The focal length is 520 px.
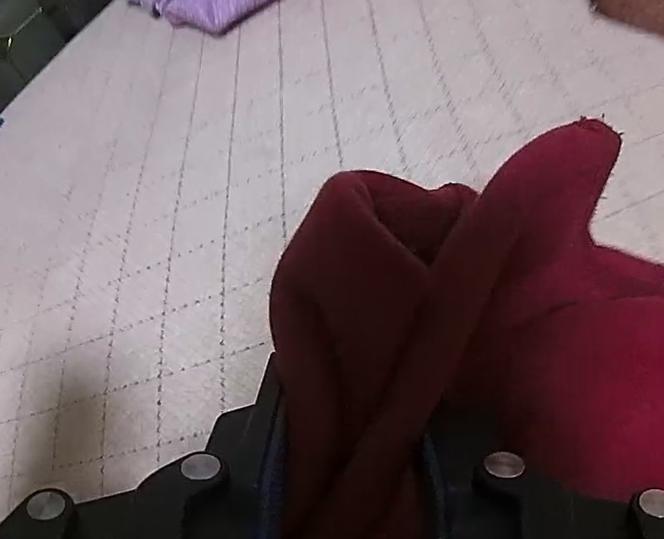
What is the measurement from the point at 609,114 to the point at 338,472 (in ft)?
0.790

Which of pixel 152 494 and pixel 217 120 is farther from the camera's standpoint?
pixel 217 120

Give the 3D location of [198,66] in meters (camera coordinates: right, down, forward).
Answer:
(-0.104, -0.155, 0.371)

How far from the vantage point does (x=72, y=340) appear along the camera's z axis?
26.3 centimetres

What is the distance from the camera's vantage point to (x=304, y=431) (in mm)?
97

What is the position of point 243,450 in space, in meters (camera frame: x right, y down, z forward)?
(-0.015, 0.032, 0.086)

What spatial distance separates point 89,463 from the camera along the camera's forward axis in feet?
0.721

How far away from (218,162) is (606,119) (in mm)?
225

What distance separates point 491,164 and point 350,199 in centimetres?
16.0

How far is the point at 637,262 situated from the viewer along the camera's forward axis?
17.9 cm

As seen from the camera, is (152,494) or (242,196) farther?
(242,196)

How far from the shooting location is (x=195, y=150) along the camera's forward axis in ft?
1.046

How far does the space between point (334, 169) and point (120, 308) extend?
0.139 meters

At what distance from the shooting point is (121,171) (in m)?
0.333

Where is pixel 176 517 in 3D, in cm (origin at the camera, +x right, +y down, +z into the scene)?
(-2.3, 3.6, 6.7)

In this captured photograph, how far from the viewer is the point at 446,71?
28.8 cm

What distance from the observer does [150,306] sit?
10.24 inches

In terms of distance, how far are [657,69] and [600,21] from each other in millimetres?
65

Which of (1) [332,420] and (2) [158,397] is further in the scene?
(2) [158,397]

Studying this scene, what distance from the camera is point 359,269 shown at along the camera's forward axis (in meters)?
0.104

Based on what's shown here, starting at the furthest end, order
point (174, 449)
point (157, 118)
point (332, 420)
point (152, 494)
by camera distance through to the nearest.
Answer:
point (157, 118), point (174, 449), point (332, 420), point (152, 494)

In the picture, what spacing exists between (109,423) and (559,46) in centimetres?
33.3

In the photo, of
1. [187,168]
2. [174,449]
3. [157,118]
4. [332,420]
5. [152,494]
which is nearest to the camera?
[152,494]
